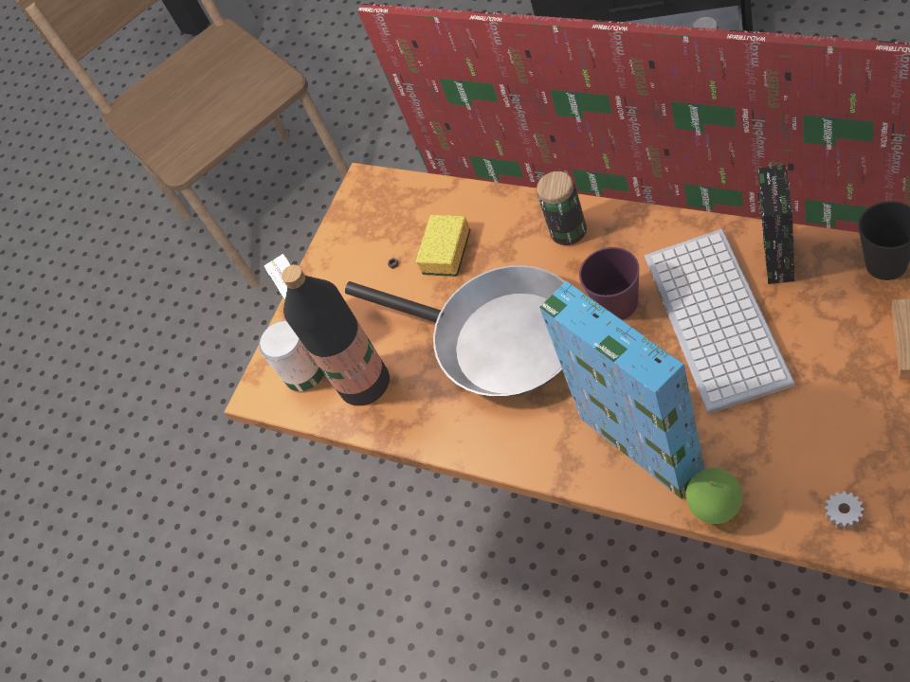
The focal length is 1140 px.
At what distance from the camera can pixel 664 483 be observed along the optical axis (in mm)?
1604

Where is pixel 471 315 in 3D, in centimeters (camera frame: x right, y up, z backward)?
(2.7, 4.1, -185.4)

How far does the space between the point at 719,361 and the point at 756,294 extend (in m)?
0.139

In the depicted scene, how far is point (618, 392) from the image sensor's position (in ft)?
4.784

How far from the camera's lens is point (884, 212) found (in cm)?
166.3

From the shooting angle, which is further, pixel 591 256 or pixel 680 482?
pixel 591 256

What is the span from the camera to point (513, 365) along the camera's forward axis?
1783 mm

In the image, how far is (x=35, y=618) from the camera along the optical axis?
9.067 feet

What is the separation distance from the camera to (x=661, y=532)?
8.066 ft

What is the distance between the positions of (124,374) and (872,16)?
2.241 metres

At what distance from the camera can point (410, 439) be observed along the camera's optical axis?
1.767 m

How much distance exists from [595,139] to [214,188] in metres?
1.600

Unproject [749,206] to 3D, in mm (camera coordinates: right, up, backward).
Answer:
(550, 250, -2125)

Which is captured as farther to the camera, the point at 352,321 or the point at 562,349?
the point at 352,321

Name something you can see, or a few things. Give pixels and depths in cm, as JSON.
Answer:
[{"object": "cup", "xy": [612, 279], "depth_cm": 179.7}, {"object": "box", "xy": [776, 224], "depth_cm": 161.6}]

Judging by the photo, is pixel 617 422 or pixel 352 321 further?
pixel 352 321

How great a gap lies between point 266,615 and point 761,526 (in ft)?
4.612

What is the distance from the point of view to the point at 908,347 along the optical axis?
1.600 m
